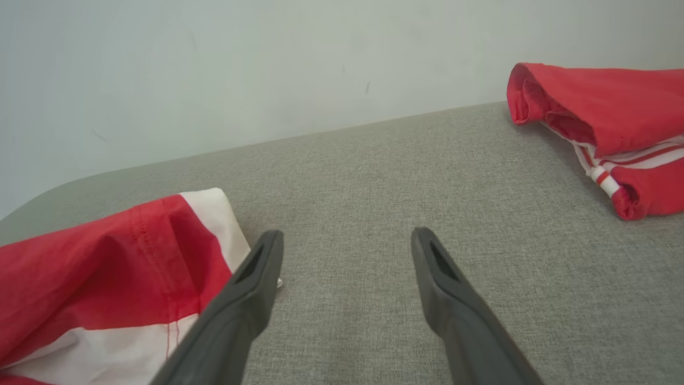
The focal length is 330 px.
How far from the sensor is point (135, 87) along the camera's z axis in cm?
61.0

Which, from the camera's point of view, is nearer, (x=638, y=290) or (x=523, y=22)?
(x=638, y=290)

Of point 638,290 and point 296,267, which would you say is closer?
point 638,290

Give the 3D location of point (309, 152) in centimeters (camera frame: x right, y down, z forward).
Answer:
(-3.5, -4.3, 36.1)

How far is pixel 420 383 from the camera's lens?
0.132 meters

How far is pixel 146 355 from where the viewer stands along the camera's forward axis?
0.580ft

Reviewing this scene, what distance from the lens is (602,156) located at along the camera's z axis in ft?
0.608

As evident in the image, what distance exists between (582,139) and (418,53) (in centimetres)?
32.7

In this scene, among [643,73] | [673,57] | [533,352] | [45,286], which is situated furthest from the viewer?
[673,57]

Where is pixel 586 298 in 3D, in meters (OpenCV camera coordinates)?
(0.118, 0.050, 0.142)

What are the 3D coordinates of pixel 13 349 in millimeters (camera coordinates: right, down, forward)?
(-182, 86, 167)

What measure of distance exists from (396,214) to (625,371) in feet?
0.491

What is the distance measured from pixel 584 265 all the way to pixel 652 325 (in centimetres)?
4.0

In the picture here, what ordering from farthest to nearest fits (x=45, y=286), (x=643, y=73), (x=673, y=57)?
(x=673, y=57), (x=643, y=73), (x=45, y=286)

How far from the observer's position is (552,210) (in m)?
0.193

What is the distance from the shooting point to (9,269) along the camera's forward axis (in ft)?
0.530

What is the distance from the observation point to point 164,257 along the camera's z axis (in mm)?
190

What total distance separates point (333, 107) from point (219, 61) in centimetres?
19.8

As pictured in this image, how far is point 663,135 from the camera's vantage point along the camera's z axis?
170mm

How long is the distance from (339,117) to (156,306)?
0.444m

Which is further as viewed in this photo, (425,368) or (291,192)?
(291,192)

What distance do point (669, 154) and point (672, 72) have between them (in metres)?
0.115

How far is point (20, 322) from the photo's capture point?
16.1cm
